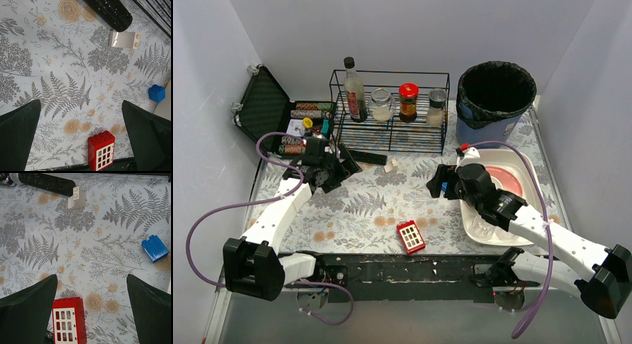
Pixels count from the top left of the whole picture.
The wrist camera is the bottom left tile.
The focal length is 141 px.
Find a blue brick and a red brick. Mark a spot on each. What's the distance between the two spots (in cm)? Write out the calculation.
Blue brick: pixel (155, 247), depth ≈ 24.5 cm
Red brick: pixel (68, 322), depth ≈ 29.1 cm
Gap across the image ≈ 22.1 cm
Depth gap = 29.1 - 24.5 = 4.6 cm
Distance = sqrt(gap across the image^2 + depth gap^2) = sqrt(22.1^2 + 4.6^2) = 22.6 cm
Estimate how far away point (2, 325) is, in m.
0.06
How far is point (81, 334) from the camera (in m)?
0.29
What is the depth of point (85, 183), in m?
0.36
